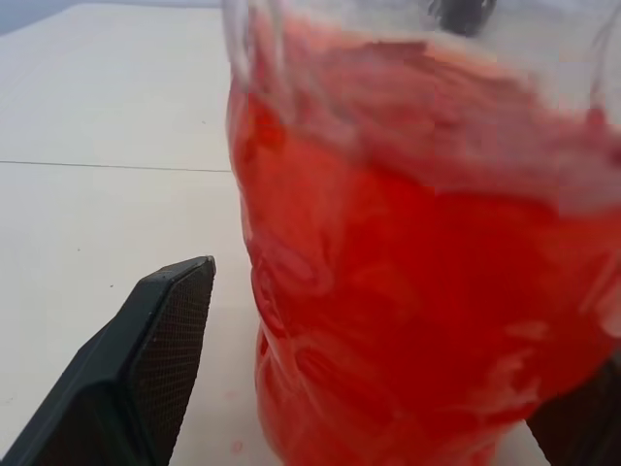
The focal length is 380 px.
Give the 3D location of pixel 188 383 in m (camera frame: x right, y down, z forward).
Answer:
(-0.025, 0.031, 0.078)

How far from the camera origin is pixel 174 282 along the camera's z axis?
7.5cm

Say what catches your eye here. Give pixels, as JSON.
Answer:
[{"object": "red drink", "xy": [408, 292]}]

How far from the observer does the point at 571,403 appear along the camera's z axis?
68 millimetres

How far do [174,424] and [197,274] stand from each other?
0.031 meters

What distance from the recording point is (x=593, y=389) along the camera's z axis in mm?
64

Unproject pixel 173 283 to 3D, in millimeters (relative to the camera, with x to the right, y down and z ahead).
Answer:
(-27, 10, 75)

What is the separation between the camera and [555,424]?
7.1 centimetres

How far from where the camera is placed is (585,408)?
0.065 meters

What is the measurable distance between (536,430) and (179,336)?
0.074 meters

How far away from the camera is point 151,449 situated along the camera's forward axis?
6.3 cm

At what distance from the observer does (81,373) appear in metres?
0.058

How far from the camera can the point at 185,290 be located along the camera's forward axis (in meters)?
0.079
